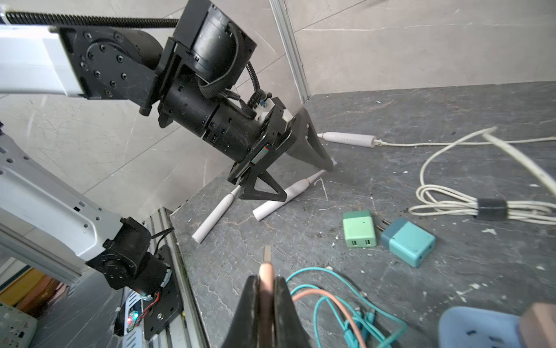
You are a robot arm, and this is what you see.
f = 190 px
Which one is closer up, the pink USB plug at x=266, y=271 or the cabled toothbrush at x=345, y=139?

The pink USB plug.

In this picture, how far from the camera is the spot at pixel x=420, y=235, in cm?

About 24.3 cm.

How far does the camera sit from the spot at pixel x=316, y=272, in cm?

About 29.0 cm.

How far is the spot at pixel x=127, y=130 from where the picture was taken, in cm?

About 57.7 cm.

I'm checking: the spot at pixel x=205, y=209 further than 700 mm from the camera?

Nope.

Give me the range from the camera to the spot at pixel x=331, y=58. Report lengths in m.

About 0.696 m.

